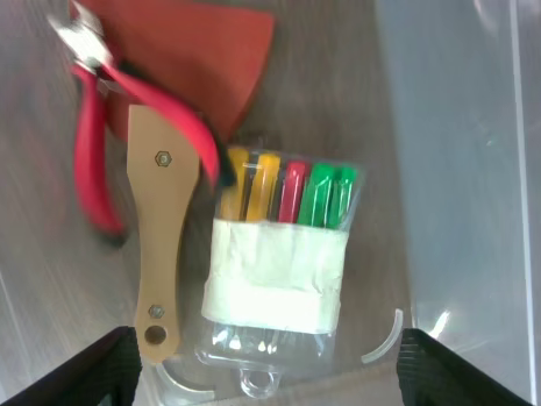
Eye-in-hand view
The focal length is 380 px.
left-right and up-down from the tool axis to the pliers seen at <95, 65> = left by 7.8 cm, up by 5.9 cm
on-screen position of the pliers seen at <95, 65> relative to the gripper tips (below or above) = above
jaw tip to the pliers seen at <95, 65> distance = 14.9 cm
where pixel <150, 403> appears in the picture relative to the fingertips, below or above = below
